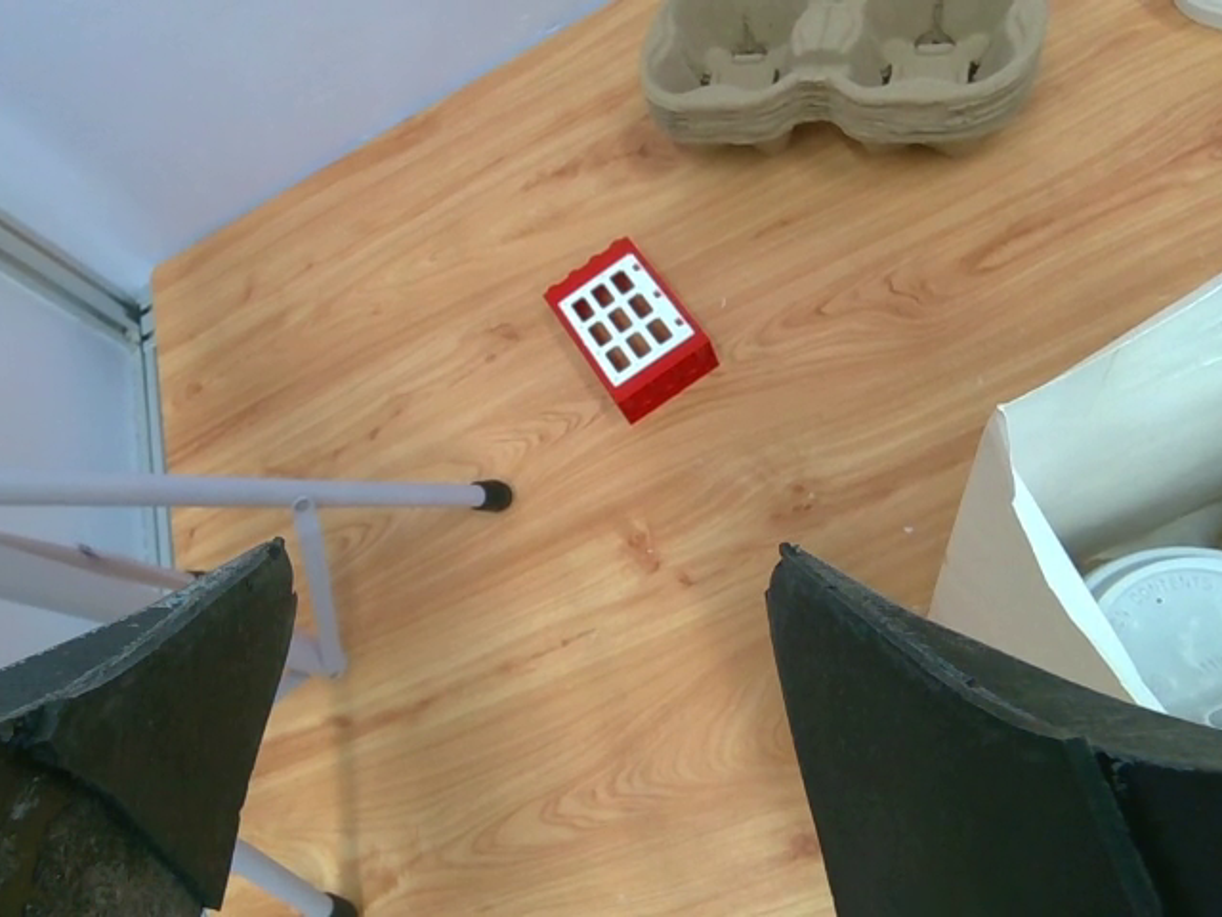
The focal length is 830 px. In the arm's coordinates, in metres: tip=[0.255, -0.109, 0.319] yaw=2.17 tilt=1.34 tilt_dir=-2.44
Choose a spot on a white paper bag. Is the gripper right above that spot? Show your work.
White paper bag: pixel (1127, 449)
Going straight down, the gripper lands at: (766, 744)
Offset right in the image ≈ 0.131 m
Offset up in the image ≈ 0.056 m
Image right, in the arm's axes = (cos(yaw), sin(yaw)) = (cos(2.17), sin(2.17)) = (-0.564, 0.826)
Image up, in the arm's axes = (-sin(yaw), cos(yaw)) = (-0.826, -0.564)
Move = offset right · image right + offset up · image up = 0.131 · (-0.564, 0.826) + 0.056 · (-0.826, -0.564) = (-0.120, 0.077) m
Target = tip + move = (0.255, -0.109) + (-0.120, 0.077) = (0.135, -0.032) m
Length of the move = √((-0.120)² + 0.077²) = 0.143 m
Lined up (within 0.02 m)? 0.143 ≥ 0.02, so no
